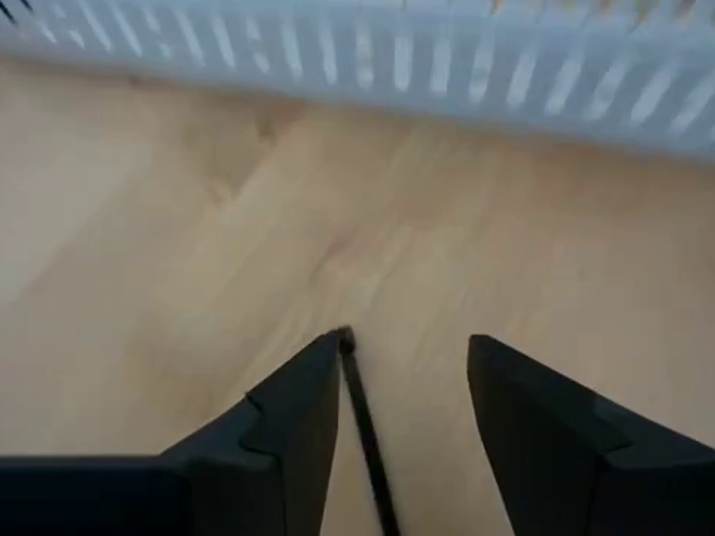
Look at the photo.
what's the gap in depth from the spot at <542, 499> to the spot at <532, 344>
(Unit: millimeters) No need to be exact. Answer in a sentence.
Depth-wise, the spot at <532, 344> exceeds the spot at <542, 499> by 77 mm.
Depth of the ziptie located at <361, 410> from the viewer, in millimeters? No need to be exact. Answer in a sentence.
Seen from the camera, the ziptie located at <361, 410> lies at a depth of 143 mm.
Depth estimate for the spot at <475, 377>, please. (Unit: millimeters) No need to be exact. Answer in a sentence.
From the viewpoint of this photo, the spot at <475, 377> is 98 mm away.
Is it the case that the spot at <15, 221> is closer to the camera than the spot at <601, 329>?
nope
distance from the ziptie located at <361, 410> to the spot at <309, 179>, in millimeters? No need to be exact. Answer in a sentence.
The real-world distance between the ziptie located at <361, 410> and the spot at <309, 179> is approximately 88 mm.
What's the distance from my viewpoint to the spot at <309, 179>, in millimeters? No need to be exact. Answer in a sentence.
The distance between the lens and the spot at <309, 179> is 184 mm.
